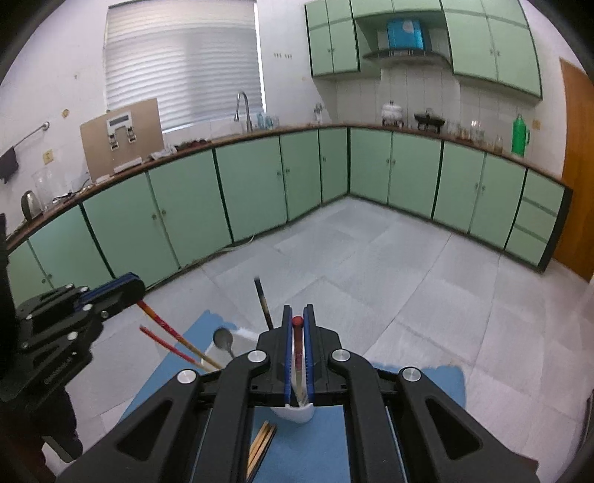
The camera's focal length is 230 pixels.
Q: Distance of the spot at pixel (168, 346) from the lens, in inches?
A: Looks like 8 inches.
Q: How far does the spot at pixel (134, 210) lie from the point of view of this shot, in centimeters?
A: Its depth is about 105 centimeters.
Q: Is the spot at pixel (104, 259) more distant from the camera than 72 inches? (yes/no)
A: no
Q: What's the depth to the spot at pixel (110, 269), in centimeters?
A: Approximately 104 centimeters.
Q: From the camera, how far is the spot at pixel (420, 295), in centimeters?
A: It's roughly 113 centimeters from the lens.
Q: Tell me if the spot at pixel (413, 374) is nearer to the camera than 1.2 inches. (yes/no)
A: no
